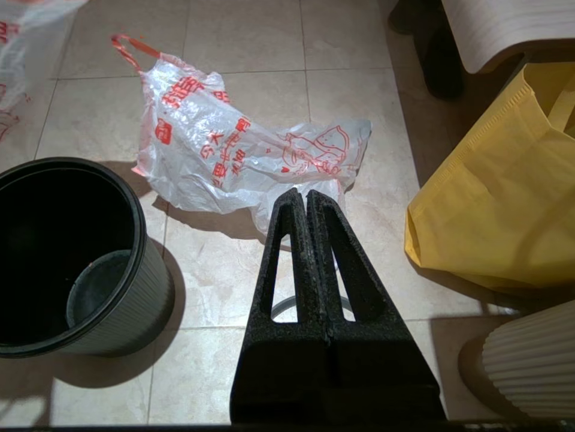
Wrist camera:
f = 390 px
estimated depth of the full trash bag located at [226, 150] (cm): 60.2
shallower of pixel [105, 125] and pixel [293, 173]: pixel [293, 173]
measured distance pixel [293, 173] to the full trash bag located at [226, 150] (cm): 12.6
distance camera to pixel [483, 105] (cm): 87.6
pixel [221, 204] depth (from camera) (cm): 63.4
